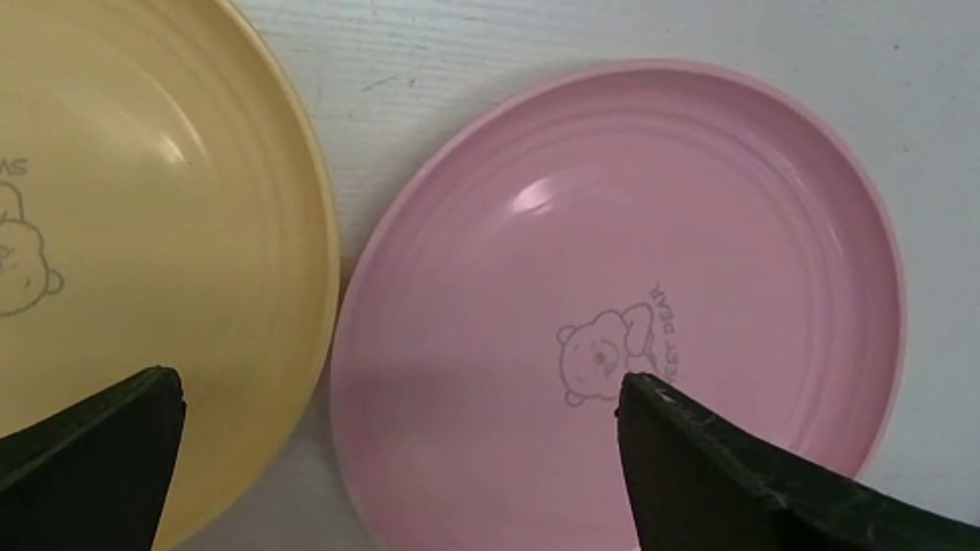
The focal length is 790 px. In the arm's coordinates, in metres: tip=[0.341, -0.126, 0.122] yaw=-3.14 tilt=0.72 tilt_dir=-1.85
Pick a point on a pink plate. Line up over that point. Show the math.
Pink plate: at (622, 334)
Going straight down, the gripper lands at: (340, 300)
Error right in the image ≈ 0.100 m
Error up in the image ≈ -0.020 m
Image right, in the arm's axes = (cos(yaw), sin(yaw)) = (cos(-3.14), sin(-3.14)) = (-1.000, -0.002)
Image up, in the arm's axes = (-sin(yaw), cos(yaw)) = (0.002, -1.000)
Move = error right × image right + error up × image up = 0.100 × (-1.000, -0.002) + (-0.020) × (0.002, -1.000) = (-0.100, 0.020) m
New position = tip + move = (0.341, -0.126) + (-0.100, 0.020) = (0.241, -0.106) m
Distance to move = √((-0.100)² + 0.020²) = 0.102 m
Already lined up (within 0.02 m)? 0.102 ≥ 0.02, so no
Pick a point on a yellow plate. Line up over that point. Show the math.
Yellow plate: at (17, 192)
Going straight down, the gripper lands at: (340, 300)
Error right in the image ≈ -0.090 m
Error up in the image ≈ 0.031 m
Image right, in the arm's axes = (cos(yaw), sin(yaw)) = (cos(-3.14), sin(-3.14)) = (-1.000, -0.002)
Image up, in the arm's axes = (-sin(yaw), cos(yaw)) = (0.002, -1.000)
Move = error right × image right + error up × image up = -0.090 × (-1.000, -0.002) + 0.031 × (0.002, -1.000) = (0.090, -0.031) m
New position = tip + move = (0.341, -0.126) + (0.090, -0.031) = (0.431, -0.157) m
Distance to move = √(0.090² + (-0.031)²) = 0.095 m
Already lined up (within 0.02 m)? 0.095 ≥ 0.02, so no
